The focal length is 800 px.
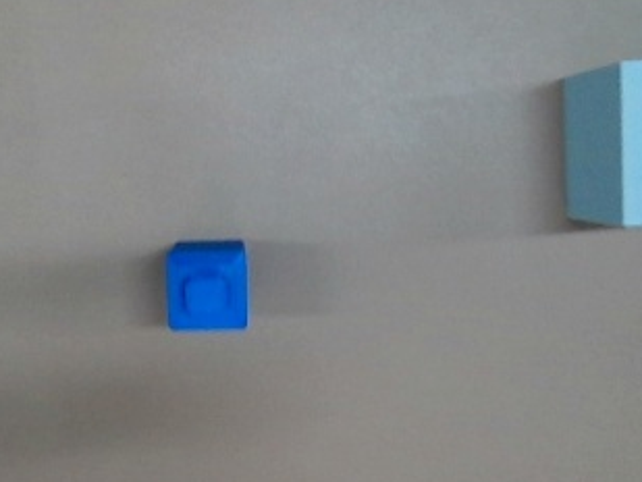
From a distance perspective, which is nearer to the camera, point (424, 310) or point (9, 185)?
point (9, 185)

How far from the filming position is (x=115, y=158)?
50.9 cm

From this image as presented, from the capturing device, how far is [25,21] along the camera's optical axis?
49.6 cm

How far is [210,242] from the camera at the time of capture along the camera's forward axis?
51.4cm

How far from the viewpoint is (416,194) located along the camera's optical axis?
1.738ft

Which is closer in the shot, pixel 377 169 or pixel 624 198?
pixel 624 198

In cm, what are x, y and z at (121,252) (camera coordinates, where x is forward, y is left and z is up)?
(51.4, 13.1, -0.8)

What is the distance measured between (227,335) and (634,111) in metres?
0.276

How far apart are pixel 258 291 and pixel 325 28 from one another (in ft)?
0.570

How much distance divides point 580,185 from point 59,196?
329mm

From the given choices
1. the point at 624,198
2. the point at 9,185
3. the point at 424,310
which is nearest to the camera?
the point at 624,198

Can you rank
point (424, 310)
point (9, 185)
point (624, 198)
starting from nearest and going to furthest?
1. point (624, 198)
2. point (9, 185)
3. point (424, 310)

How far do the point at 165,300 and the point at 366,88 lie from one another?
0.189 metres

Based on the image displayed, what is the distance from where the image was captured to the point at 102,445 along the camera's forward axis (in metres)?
0.524

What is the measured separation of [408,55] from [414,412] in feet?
0.768

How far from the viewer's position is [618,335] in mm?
552

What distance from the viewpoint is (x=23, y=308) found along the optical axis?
0.511 metres

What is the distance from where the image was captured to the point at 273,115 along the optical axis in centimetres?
51.6

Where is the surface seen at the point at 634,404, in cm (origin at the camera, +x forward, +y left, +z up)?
(55.8, -20.9, -11.0)

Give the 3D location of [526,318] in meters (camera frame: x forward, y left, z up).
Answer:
(0.545, -0.134, -0.052)

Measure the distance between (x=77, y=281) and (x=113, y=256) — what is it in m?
0.029

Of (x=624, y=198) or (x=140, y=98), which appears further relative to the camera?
(x=140, y=98)

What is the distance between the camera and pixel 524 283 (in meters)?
0.542
